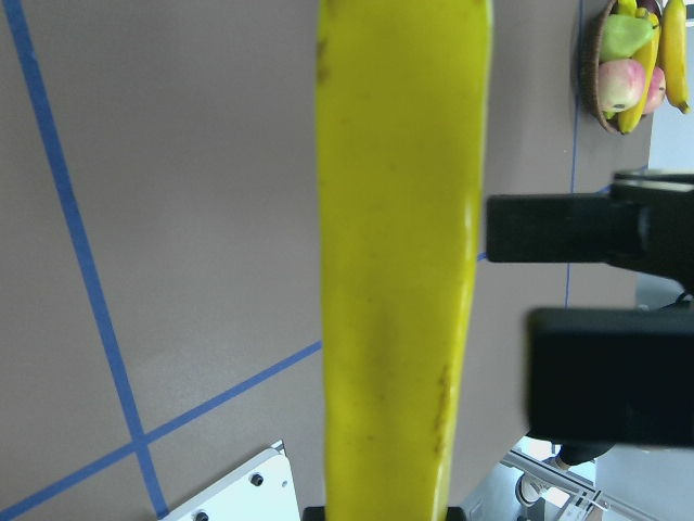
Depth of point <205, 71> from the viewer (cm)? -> Along the camera's viewing axis, point <205, 71> is 39.3 cm out.
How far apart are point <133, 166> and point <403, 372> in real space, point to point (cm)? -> The estimated distance from point <403, 372> to point <133, 166> is 32.2 cm.
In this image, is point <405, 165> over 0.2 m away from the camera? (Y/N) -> N
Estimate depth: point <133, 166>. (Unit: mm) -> Relative to the camera, point <133, 166> sits at a depth of 369 mm.
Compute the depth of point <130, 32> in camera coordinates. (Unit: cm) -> The distance from the camera to point <130, 32> is 35.0 cm.
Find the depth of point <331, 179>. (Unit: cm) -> From the lens, point <331, 179> is about 10.4 cm away.
